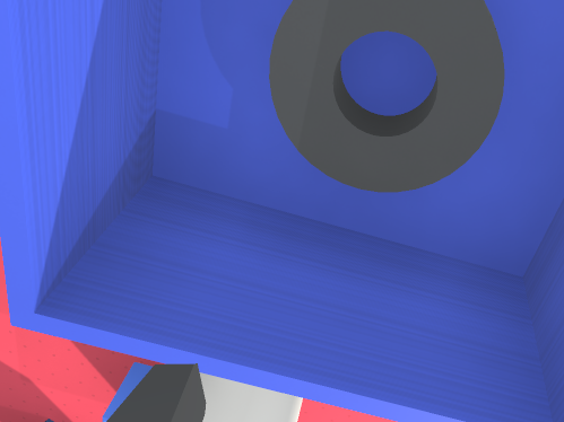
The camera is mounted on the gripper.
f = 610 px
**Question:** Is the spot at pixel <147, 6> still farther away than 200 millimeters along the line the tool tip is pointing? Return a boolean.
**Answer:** False

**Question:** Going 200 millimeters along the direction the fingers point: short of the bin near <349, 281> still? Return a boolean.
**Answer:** False

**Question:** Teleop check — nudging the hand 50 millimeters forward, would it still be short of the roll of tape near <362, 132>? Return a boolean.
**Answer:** True

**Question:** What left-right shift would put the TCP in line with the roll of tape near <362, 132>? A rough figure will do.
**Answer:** Left: 14 millimeters

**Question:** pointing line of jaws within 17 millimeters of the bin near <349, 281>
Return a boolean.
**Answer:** False

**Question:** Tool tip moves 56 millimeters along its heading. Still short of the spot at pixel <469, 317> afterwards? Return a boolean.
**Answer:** True

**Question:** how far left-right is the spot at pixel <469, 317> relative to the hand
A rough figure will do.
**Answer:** Right: 23 millimeters

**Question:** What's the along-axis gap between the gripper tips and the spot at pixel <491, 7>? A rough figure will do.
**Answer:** Around 118 millimeters

